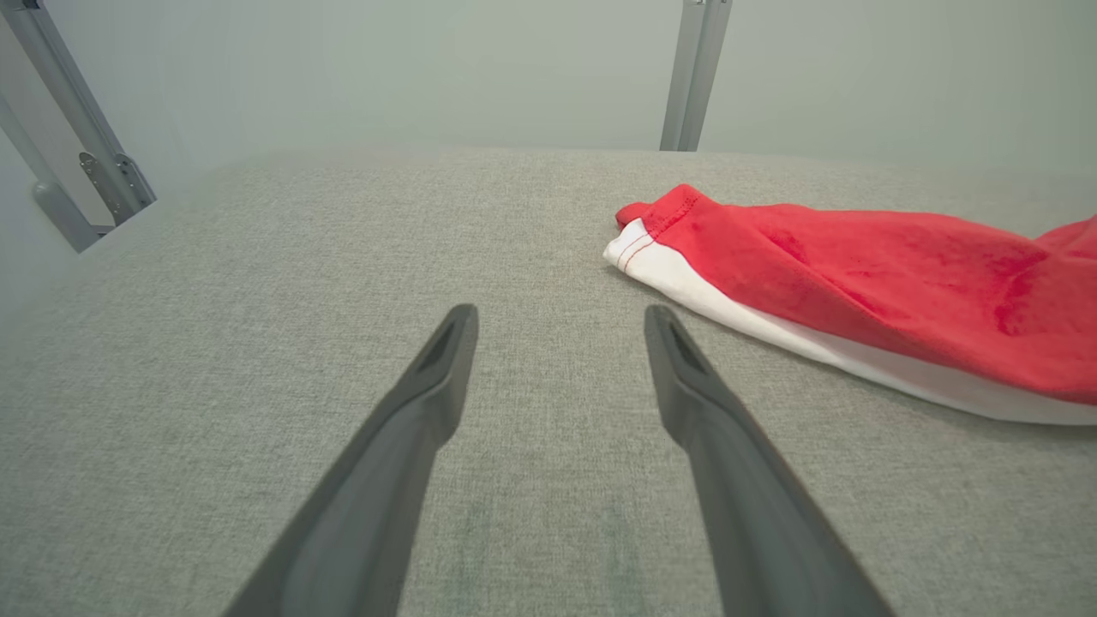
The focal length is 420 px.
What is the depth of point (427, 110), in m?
0.647
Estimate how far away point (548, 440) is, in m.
0.161
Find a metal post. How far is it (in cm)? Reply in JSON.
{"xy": [703, 28], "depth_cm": 58.4}
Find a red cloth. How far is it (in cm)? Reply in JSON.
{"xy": [931, 285], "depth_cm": 18.5}
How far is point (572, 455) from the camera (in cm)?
15.7
